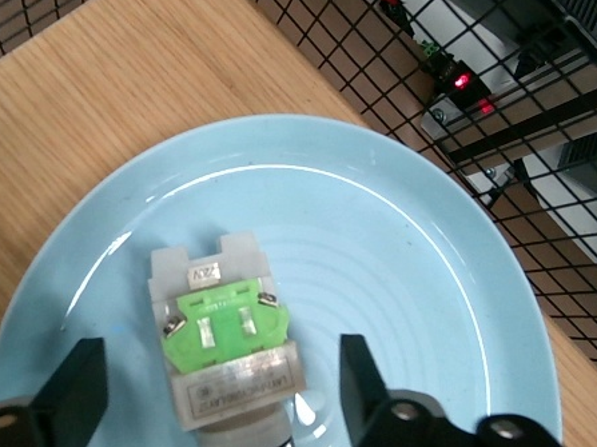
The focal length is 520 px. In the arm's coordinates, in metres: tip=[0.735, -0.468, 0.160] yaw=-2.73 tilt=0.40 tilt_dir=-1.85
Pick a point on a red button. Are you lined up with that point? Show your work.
Red button: pixel (226, 330)
Going straight down, the gripper lands at: (224, 357)
Offset right in the picture ≈ -0.003 m
Offset up in the picture ≈ 0.010 m
Picture right, in the arm's axes = (cos(yaw), sin(yaw)) = (cos(-2.73), sin(-2.73)) = (-0.916, -0.400)
Picture up, in the arm's axes = (-sin(yaw), cos(yaw)) = (0.400, -0.916)
Move = offset right * picture right + offset up * picture up = -0.003 * (-0.916, -0.400) + 0.010 * (0.400, -0.916) = (0.007, -0.008) m
Goal = tip + move = (0.735, -0.468) + (0.007, -0.008) = (0.742, -0.476) m
Distance to move = sqrt(0.007^2 + (-0.008)^2) = 0.011 m
Lined up (within 0.02 m)? 0.011 < 0.02, so yes
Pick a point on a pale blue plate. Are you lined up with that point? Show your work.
Pale blue plate: pixel (400, 263)
Going straight down, the gripper lands at: (224, 357)
Offset right in the picture ≈ 0.068 m
Offset up in the picture ≈ 0.029 m
Picture right, in the arm's axes = (cos(yaw), sin(yaw)) = (cos(-2.73), sin(-2.73)) = (-0.916, -0.400)
Picture up, in the arm's axes = (-sin(yaw), cos(yaw)) = (0.400, -0.916)
Move = offset right * picture right + offset up * picture up = 0.068 * (-0.916, -0.400) + 0.029 * (0.400, -0.916) = (-0.051, -0.054) m
Goal = tip + move = (0.735, -0.468) + (-0.051, -0.054) = (0.684, -0.522) m
Distance to move = sqrt((-0.051)^2 + (-0.054)^2) = 0.074 m
Lined up (within 0.02 m)? 0.074 >= 0.02, so no
